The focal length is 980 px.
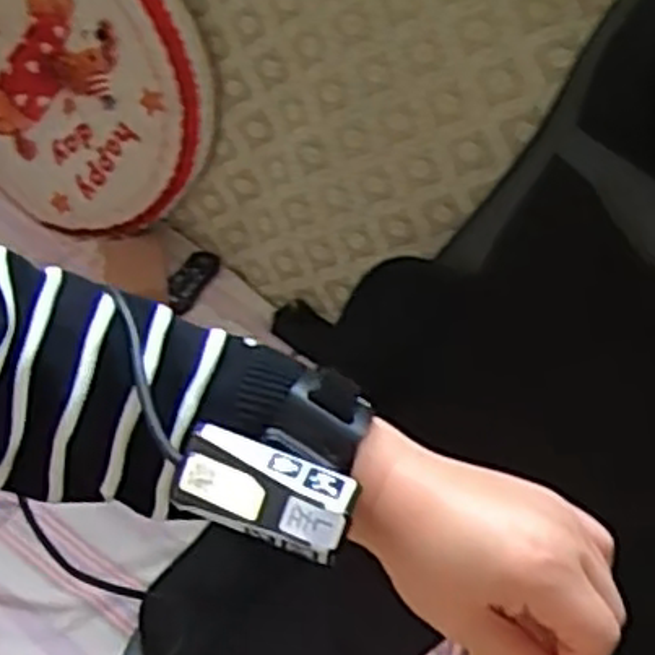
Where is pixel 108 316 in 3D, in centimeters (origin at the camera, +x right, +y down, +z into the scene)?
(-9.2, -0.5, 40.9)

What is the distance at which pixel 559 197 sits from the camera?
88.2 cm

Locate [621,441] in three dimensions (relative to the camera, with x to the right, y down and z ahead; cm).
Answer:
(25.8, 10.0, 88.1)

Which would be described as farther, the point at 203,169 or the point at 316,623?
the point at 203,169

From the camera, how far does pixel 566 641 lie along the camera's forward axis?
0.39 meters

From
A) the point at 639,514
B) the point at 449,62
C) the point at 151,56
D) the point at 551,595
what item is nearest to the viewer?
the point at 551,595

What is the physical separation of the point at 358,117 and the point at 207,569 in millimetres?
491

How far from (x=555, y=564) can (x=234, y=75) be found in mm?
826

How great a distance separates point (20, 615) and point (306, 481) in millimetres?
730

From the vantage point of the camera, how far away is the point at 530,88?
95.2cm

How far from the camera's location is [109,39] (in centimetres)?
108.5

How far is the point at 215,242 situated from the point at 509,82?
1.421 feet

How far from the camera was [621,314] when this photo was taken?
33.66 inches

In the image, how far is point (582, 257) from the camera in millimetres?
873

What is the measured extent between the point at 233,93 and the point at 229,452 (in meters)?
0.80

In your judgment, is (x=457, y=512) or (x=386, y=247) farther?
(x=386, y=247)

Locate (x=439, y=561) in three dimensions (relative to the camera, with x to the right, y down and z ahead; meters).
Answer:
(0.045, 0.094, 0.396)

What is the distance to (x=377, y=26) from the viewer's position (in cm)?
99.9

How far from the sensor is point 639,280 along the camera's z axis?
2.762 feet

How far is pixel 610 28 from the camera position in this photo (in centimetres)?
82.8

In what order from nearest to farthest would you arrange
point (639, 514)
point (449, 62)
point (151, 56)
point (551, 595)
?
point (551, 595) → point (639, 514) → point (449, 62) → point (151, 56)

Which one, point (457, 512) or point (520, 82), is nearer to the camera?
point (457, 512)

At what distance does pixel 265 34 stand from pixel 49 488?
2.440 ft
